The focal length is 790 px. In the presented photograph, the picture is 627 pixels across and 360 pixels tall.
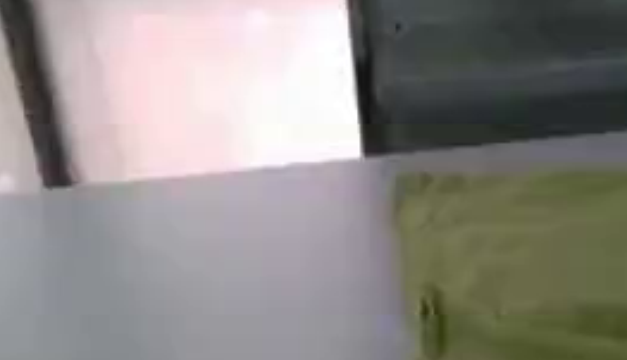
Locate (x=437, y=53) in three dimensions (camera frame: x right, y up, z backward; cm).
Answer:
(19.3, 19.3, -120.7)

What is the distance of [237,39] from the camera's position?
65.15 inches

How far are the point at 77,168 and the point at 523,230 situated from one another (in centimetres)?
152.1

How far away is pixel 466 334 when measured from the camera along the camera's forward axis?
30.8 cm

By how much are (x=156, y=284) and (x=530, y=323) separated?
189 mm

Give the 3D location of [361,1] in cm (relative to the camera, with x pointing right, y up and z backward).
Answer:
(8.8, 31.2, -140.3)

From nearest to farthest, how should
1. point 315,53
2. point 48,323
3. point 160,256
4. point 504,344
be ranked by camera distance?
1. point 504,344
2. point 48,323
3. point 160,256
4. point 315,53

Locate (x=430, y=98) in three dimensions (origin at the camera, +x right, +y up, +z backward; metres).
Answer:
(0.163, 0.111, -1.081)

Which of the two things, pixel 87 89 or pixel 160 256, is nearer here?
pixel 160 256

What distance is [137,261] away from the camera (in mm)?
434

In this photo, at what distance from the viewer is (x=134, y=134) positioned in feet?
5.755

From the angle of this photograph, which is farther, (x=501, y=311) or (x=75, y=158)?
(x=75, y=158)

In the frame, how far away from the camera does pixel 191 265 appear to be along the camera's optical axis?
0.418 m

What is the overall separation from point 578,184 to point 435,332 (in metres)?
0.189

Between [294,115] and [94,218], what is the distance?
46.92 inches

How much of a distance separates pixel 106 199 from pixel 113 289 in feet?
0.507

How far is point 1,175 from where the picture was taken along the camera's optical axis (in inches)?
71.79

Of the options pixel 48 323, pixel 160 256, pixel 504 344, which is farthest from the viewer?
pixel 160 256

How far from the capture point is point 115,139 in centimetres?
176.2

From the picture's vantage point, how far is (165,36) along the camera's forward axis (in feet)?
5.508

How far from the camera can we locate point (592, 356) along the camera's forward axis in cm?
27.9

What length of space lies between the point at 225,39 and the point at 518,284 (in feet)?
4.532

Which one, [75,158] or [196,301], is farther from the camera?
[75,158]
